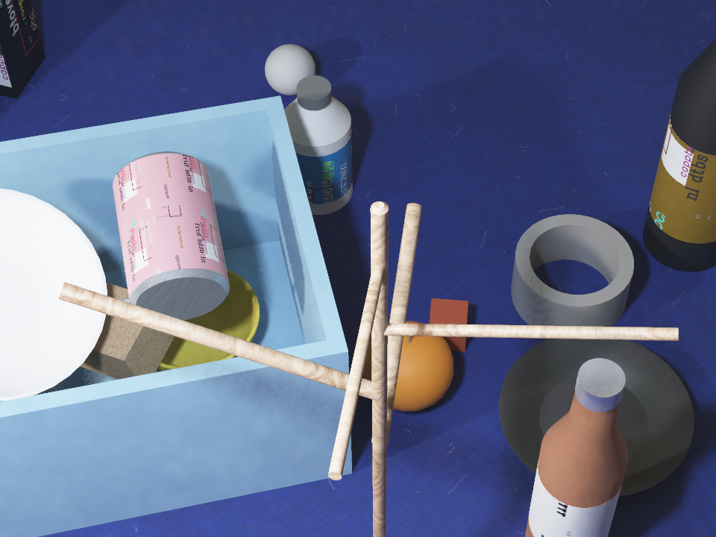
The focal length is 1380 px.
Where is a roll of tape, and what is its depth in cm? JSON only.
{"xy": [576, 246], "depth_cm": 121.2}
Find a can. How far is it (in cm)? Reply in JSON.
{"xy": [170, 235], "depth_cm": 99.6}
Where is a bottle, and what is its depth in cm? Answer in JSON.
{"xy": [321, 144], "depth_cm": 119.3}
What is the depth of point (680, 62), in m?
1.383
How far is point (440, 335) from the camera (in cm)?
68.2
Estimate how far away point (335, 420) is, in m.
1.029
